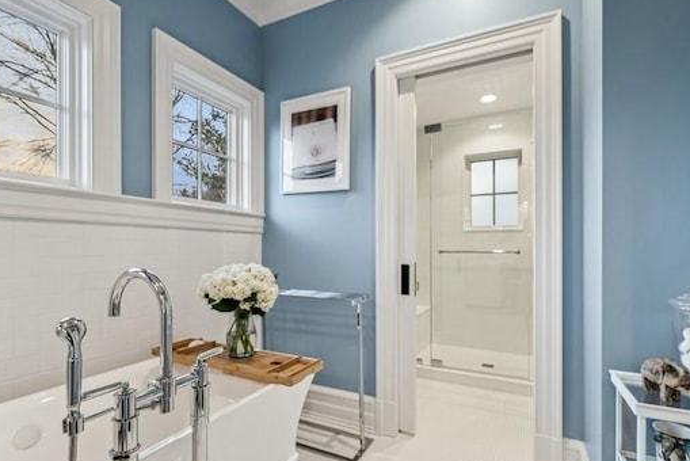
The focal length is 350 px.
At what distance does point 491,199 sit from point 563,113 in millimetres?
1794

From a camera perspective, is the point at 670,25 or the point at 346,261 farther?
the point at 346,261

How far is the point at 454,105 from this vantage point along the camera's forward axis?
3.22 meters

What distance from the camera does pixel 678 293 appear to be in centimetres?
116

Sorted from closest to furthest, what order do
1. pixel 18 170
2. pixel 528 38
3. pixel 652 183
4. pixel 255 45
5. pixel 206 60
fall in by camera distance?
pixel 652 183 < pixel 18 170 < pixel 528 38 < pixel 206 60 < pixel 255 45

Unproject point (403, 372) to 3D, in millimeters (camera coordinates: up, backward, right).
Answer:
(-853, -2065, 352)

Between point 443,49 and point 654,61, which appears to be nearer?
point 654,61

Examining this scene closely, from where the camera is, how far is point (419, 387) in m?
2.87

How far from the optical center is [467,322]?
3.43m

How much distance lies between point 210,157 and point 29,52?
38.1 inches

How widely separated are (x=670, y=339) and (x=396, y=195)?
1.36 meters

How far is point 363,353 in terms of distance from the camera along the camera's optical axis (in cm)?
217

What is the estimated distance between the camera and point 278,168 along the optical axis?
8.37 ft

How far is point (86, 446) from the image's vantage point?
4.41ft

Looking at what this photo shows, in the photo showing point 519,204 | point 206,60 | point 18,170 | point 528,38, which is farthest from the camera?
point 519,204

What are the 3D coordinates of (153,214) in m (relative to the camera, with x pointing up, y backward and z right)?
(0.08, -1.88, -0.99)

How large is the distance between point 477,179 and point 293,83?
2.03m

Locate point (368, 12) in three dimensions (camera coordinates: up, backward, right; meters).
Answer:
(1.34, -2.26, 0.15)

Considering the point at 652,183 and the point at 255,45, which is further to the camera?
the point at 255,45

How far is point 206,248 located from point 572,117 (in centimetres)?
211

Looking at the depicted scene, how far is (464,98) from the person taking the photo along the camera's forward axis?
10.1ft

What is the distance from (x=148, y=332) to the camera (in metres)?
1.84

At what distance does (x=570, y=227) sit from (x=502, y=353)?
1.97 m
